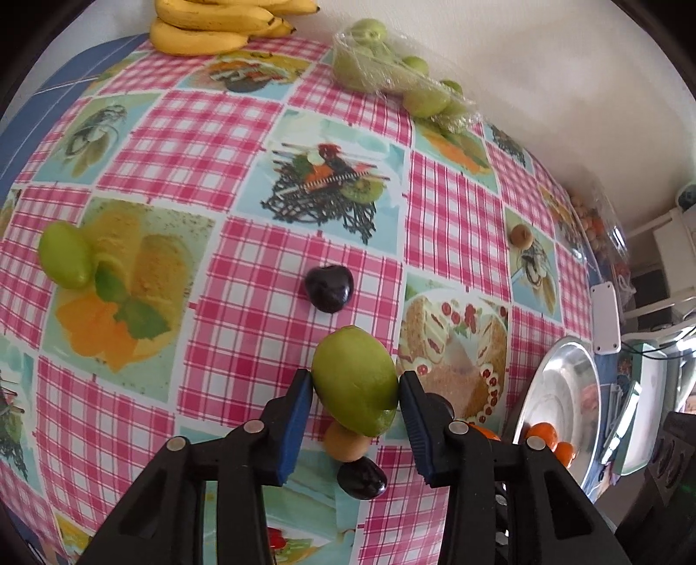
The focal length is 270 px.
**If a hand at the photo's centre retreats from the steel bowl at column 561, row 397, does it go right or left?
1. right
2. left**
2

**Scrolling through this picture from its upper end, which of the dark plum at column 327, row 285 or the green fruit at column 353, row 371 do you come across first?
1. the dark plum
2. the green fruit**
1

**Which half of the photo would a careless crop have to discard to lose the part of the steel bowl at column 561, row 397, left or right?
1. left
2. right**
2

